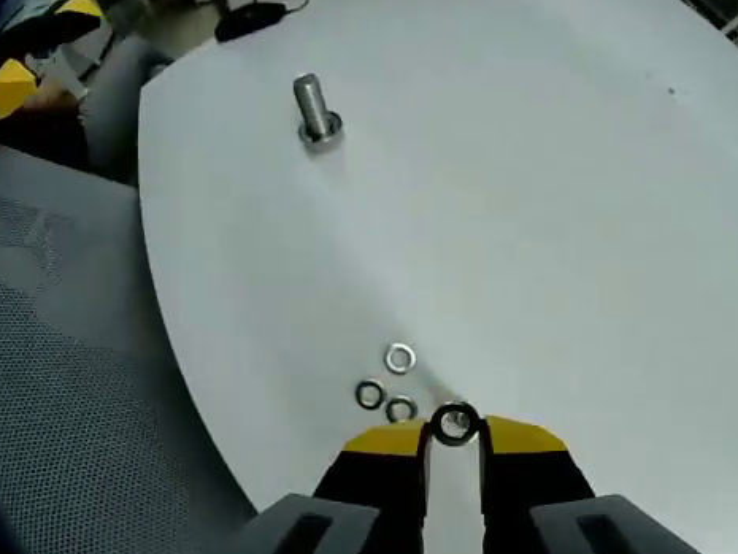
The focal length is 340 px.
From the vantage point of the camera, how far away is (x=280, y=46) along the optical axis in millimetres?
335

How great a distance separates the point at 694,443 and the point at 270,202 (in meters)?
0.38

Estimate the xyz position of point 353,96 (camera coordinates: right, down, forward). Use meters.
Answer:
(-0.022, -0.165, 0.279)

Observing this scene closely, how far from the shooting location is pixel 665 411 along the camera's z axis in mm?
152

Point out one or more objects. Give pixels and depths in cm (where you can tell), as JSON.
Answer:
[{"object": "washer", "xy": [454, 424]}, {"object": "white worktop", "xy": [576, 178], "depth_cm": 21.9}, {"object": "upright threaded stud", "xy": [313, 108], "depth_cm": 22.3}]

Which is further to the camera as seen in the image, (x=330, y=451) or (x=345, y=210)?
(x=345, y=210)

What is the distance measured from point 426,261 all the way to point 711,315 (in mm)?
243

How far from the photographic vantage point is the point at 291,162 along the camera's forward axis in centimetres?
26.3

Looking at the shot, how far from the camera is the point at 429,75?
27.6 centimetres

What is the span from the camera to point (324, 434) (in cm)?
19.3

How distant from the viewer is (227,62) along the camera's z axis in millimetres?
345

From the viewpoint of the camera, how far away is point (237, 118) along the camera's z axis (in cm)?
29.7

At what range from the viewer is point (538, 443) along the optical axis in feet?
0.24

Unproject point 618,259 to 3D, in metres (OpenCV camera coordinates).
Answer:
(0.177, -0.012, 0.193)

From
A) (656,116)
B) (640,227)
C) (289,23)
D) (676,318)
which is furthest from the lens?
(289,23)

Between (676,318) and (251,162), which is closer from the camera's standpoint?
(676,318)

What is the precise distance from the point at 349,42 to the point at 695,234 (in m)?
0.41

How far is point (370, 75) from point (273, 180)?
0.463ft
